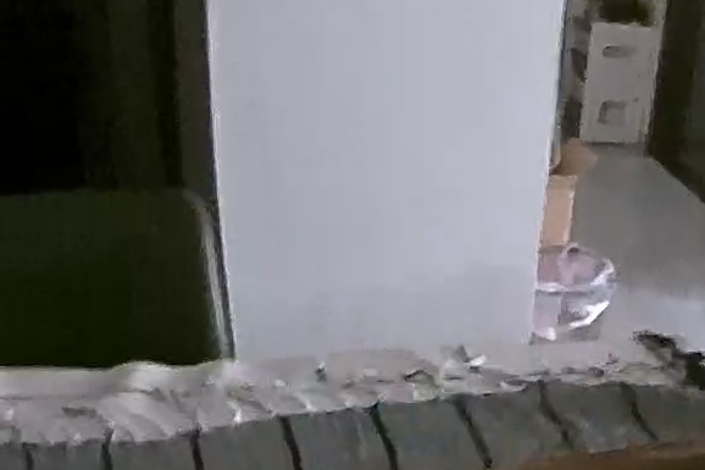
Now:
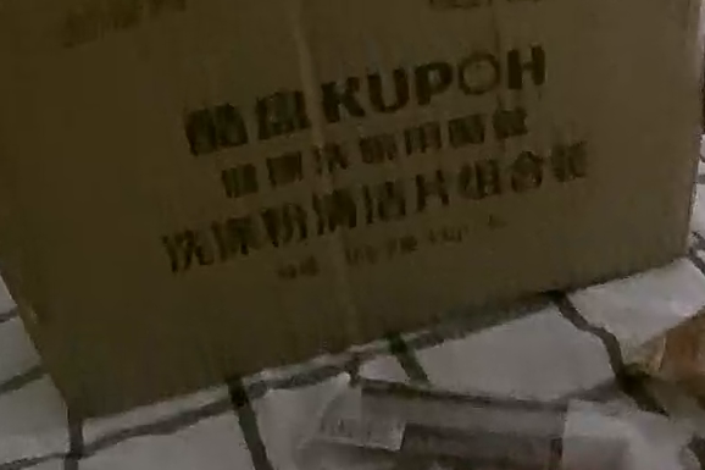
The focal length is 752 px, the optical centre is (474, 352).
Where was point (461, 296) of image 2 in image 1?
out of view
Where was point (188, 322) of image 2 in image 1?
out of view
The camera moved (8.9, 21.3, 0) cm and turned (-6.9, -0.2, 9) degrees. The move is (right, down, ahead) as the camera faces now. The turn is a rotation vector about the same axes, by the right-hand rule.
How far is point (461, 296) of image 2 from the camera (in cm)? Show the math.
Same point in image 1: out of view, so can't triangulate
Estimated depth ≈ 25.0 cm
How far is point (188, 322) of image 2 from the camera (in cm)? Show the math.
Same point in image 1: out of view, so can't triangulate
Estimated depth ≈ 21.9 cm
